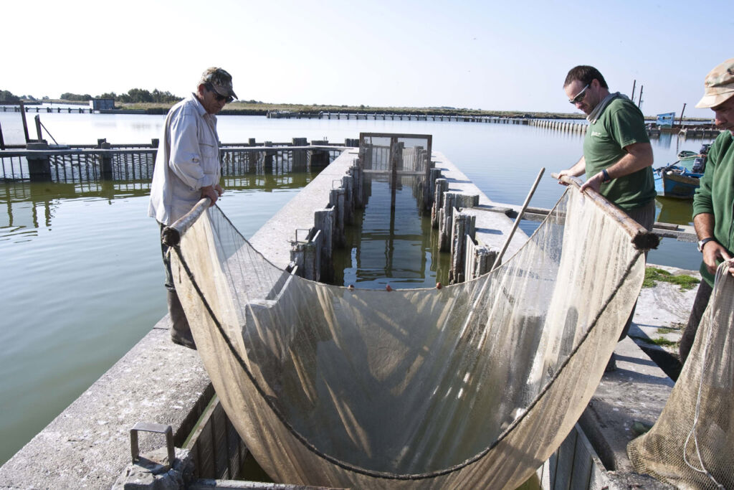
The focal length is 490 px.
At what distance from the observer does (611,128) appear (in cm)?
305

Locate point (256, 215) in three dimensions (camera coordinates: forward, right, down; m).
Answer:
(13.25, -3.00, -0.80)

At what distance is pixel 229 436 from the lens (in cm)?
333

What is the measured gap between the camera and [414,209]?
14.9 m

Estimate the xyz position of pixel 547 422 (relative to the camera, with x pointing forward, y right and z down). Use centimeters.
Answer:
(224, 84, 82)

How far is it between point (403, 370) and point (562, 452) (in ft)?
3.73

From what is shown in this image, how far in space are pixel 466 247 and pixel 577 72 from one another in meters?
4.42

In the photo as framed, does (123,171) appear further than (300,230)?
Yes

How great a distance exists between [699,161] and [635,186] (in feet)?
58.0

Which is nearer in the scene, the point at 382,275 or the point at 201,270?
the point at 201,270

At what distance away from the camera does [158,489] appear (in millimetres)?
2127

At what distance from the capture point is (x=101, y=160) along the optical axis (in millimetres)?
18594

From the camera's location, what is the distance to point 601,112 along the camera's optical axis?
3150 mm

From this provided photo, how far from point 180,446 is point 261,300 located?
946 mm

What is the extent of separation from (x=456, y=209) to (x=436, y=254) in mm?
1779

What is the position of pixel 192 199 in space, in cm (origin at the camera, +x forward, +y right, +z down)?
(338, -122, -32)

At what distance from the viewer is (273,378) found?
2.95 m

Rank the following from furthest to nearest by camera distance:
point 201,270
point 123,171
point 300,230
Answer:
point 123,171, point 300,230, point 201,270

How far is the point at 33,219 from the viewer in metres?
12.0

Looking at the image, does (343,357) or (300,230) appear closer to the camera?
(343,357)

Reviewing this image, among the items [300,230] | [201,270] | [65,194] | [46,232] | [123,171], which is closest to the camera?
[201,270]

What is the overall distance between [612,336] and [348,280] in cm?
685

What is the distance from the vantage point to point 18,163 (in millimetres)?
20938
